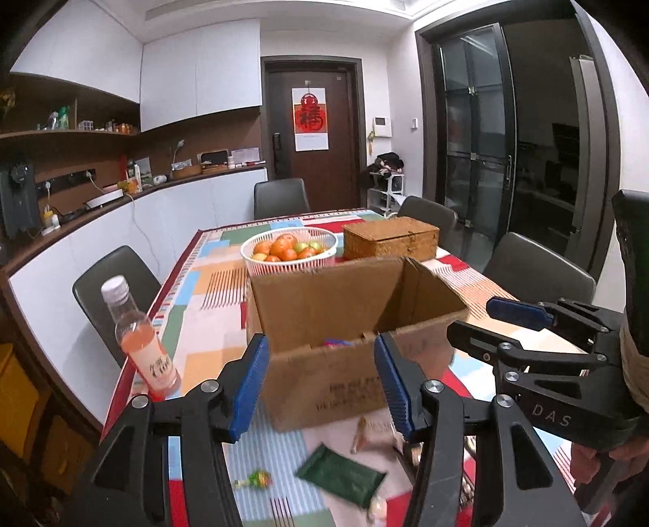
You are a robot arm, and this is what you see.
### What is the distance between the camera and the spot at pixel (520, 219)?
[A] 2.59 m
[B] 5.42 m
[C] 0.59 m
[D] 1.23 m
D

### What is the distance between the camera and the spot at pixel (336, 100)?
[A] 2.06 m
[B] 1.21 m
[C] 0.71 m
A

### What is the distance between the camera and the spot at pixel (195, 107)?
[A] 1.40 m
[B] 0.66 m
A

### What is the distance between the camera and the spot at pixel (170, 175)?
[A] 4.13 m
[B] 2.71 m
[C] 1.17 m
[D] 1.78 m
D

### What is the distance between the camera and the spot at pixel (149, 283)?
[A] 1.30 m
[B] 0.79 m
B

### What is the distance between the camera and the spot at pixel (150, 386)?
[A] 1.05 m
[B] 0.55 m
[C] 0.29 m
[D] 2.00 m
C

